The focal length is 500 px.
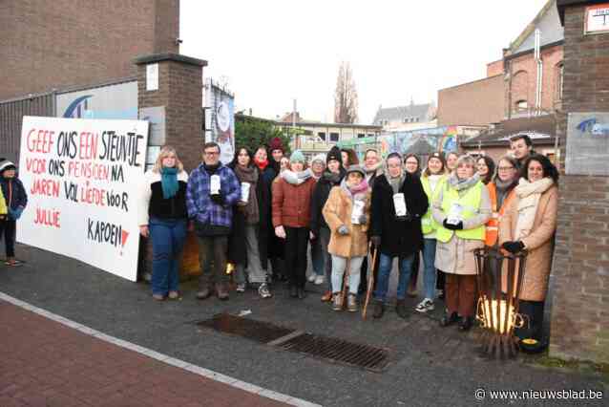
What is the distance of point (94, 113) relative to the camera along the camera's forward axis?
348 inches

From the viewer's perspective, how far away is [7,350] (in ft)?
15.9

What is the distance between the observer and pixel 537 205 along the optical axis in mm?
5086

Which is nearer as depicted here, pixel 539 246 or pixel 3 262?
pixel 539 246

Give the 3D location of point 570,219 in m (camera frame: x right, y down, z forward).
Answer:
(2.51, 0.15, 4.75)

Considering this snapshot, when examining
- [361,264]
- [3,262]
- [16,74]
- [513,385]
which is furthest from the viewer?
[16,74]

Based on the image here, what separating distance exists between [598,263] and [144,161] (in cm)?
586

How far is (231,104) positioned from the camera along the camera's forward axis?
10.5 meters

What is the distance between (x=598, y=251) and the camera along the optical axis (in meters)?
4.64

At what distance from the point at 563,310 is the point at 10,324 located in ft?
19.0

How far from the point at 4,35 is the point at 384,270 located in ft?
63.0

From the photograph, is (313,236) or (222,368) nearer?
(222,368)

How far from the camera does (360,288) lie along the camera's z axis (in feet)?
23.7

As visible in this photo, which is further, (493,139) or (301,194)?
(493,139)

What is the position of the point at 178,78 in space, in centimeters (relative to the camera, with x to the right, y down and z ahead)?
(-186, -184, 745)

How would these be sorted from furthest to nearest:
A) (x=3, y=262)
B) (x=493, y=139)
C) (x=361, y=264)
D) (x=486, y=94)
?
(x=486, y=94), (x=493, y=139), (x=3, y=262), (x=361, y=264)

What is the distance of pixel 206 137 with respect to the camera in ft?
26.2

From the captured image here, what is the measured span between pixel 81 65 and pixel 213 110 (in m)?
15.3

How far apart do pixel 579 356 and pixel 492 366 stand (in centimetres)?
84

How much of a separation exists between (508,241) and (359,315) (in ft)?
6.60

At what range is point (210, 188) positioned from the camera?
6.58 meters

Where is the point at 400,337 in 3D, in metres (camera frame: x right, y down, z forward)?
(1.04, 1.45, 5.45)

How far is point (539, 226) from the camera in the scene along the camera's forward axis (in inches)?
198
